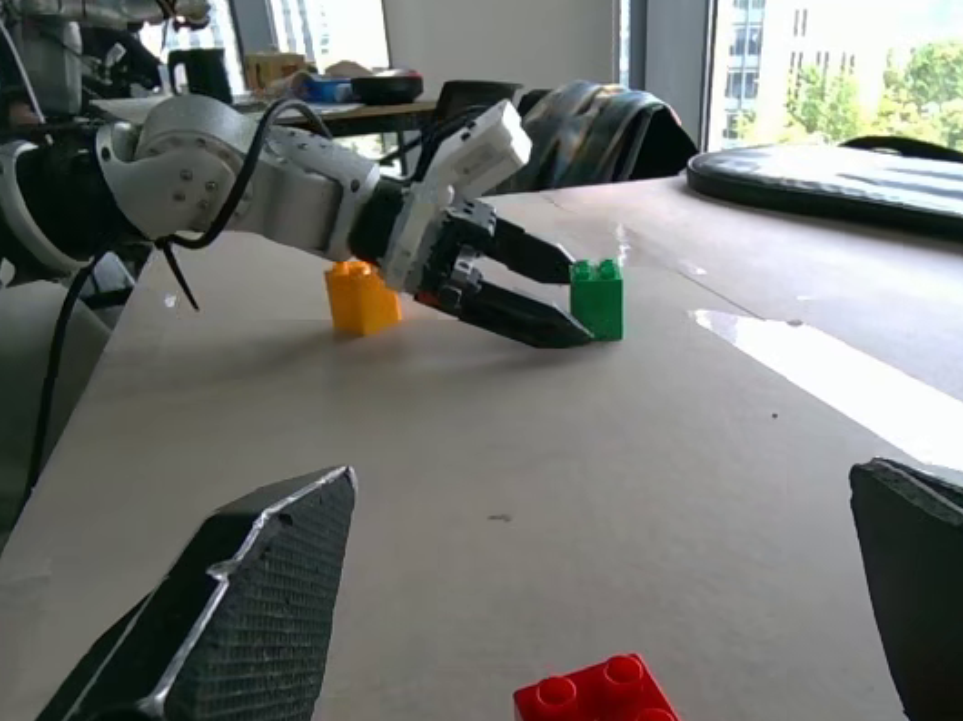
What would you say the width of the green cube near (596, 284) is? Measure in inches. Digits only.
1.1
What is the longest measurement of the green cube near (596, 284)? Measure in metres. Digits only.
0.042
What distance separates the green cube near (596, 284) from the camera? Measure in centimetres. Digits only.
40.5
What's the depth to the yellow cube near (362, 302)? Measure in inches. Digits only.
17.1
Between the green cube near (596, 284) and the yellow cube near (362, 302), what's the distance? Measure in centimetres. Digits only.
14.3
